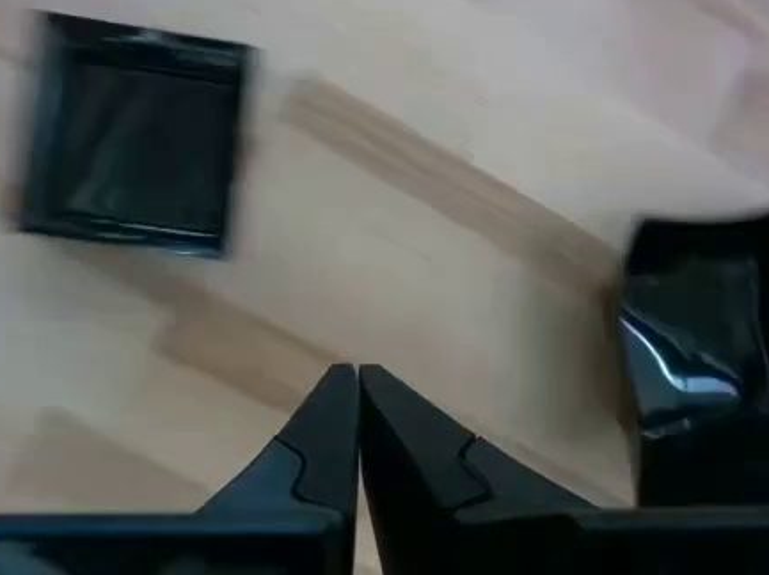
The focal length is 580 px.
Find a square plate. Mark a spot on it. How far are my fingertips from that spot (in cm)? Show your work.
Where the fingertips would meet: at (370, 395), depth ≈ 10.9 cm
Square plate: at (135, 132), depth ≈ 16.4 cm
Forward = object depth - fingertip depth = 16.4 - 10.9 = 5.5 cm
Right of the fingertips ≈ -6.1 cm
Down from the fingertips ≈ -6.5 cm
Distance = sqrt(forward^2 + right^2 + down^2) = sqrt(5.5^2 + (-6.1)^2 + (-6.5)^2) = 10.5 cm
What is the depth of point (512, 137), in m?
0.18
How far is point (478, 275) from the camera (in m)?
0.18
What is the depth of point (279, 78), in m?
0.18
